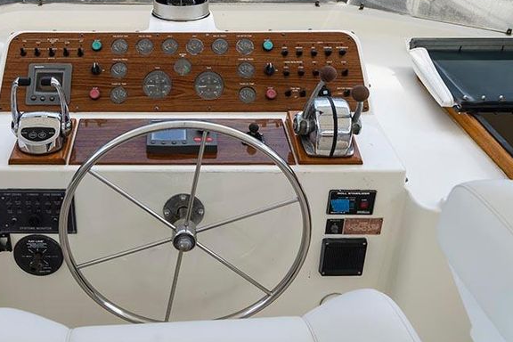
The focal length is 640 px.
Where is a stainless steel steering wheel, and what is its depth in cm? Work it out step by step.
Location: (185, 223)
Edge pixels: (61, 223), (310, 218)
Span in pixels = sqrt((310 - 61)^2 + (223 - 218)^2) = 249 px
Actual span ≈ 47.7 cm
Depth = focal length * actual span / span in pixels = 640 * 47.7 / 249 = 122.6 cm
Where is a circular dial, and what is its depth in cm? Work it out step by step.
Location: (37, 255)
Edge pixels: (12, 248), (61, 261)
Span in pixels = sqrt((61 - 12)^2 + (261 - 248)^2) = 51 px
Actual span ≈ 11.7 cm
Depth = focal length * actual span / span in pixels = 640 * 11.7 / 51 = 146.8 cm
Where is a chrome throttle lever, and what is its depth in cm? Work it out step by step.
Location: (329, 119)
Edge pixels: (320, 156), (337, 71)
Span in pixels = sqrt((337 - 320)^2 + (156 - 71)^2) = 87 px
Actual span ≈ 18.7 cm
Depth = focal length * actual span / span in pixels = 640 * 18.7 / 87 = 137.6 cm
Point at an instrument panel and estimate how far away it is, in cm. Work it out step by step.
Location: (186, 69)
Edge pixels: (4, 71), (360, 69)
Span in pixels = sqrt((360 - 4)^2 + (71 - 69)^2) = 356 px
Actual span ≈ 90.7 cm
Depth = focal length * actual span / span in pixels = 640 * 90.7 / 356 = 163.1 cm
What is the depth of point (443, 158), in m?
1.545
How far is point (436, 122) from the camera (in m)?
1.703
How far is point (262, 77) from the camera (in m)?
1.616
